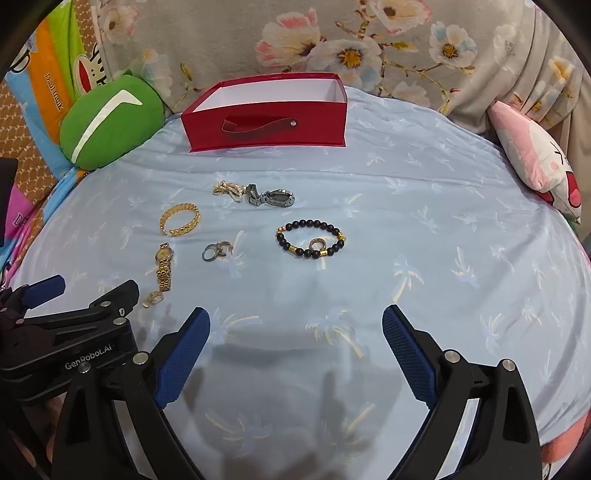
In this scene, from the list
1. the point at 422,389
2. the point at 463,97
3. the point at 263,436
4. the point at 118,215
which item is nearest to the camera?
the point at 422,389

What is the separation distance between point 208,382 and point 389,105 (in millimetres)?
687

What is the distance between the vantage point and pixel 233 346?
175 mm

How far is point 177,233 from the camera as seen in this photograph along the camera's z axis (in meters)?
0.259

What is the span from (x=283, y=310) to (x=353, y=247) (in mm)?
102

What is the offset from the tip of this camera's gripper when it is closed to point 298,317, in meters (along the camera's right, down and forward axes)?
(0.000, 0.023, 0.062)

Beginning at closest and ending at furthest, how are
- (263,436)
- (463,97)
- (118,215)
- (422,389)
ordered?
(422,389) → (263,436) → (118,215) → (463,97)

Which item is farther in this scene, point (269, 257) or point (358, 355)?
point (269, 257)

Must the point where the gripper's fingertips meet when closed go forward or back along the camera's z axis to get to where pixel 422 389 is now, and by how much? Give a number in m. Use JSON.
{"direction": "back", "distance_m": 0.066}

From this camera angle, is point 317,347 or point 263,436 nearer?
point 263,436

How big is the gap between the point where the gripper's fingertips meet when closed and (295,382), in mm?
71

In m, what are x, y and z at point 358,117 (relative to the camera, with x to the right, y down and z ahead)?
(0.154, -0.326, 0.488)

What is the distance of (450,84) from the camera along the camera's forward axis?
44.2 cm

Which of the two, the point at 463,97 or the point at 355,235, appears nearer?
the point at 355,235

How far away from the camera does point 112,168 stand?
1.414 ft

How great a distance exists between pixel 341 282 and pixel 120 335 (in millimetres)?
184

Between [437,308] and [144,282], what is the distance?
0.311m

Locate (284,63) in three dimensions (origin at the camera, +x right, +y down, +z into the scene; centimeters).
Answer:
(-3.3, -51.7, 48.6)

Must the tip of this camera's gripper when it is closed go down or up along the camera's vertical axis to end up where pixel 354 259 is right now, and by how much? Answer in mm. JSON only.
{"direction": "up", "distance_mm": 25}

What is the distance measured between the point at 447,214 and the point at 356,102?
411 millimetres

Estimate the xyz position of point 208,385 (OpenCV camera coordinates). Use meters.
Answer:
(-0.071, 0.111, 0.151)

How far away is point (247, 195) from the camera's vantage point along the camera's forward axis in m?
0.300

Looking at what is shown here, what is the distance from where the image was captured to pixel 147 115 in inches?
19.53

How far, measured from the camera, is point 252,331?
0.603 feet

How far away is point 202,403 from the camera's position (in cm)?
14.0

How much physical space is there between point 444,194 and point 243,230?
0.313 metres

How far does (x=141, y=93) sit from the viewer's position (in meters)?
0.459
